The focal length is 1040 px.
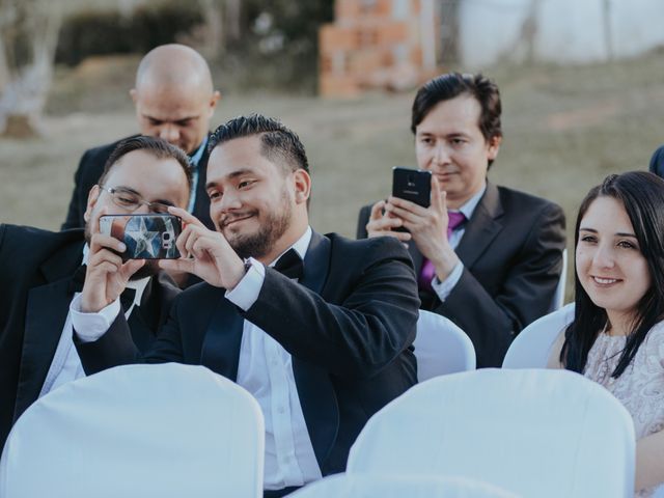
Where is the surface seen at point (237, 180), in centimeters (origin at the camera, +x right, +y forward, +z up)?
(-29, 318, 21)

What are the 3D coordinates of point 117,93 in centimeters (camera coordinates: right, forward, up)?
(-255, 1231, 184)

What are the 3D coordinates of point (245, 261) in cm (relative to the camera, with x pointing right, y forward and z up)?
(-24, 290, -4)

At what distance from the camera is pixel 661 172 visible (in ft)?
12.4

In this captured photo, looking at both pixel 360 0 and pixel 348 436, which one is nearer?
pixel 348 436

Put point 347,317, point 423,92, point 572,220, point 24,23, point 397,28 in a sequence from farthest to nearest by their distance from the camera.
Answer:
point 24,23 → point 397,28 → point 572,220 → point 423,92 → point 347,317

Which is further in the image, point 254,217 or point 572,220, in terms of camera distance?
point 572,220

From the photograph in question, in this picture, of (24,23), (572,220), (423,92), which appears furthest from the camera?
(24,23)

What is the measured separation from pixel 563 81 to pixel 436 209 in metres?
6.60

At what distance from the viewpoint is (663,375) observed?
2.86 meters

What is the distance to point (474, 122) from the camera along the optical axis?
4.52 meters

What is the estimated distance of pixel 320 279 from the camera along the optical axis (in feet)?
10.4

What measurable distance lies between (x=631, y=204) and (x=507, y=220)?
140 centimetres

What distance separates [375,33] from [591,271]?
8.01m

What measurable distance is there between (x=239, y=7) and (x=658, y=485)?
1055 centimetres

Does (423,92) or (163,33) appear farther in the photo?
(163,33)

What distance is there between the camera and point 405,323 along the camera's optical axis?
3061 millimetres

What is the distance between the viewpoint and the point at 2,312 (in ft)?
11.4

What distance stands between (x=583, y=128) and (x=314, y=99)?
323 cm

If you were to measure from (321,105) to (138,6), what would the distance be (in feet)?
11.6

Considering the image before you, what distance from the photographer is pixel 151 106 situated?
478 cm

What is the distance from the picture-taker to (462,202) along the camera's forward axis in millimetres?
4516

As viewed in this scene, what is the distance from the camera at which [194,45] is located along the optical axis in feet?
42.7
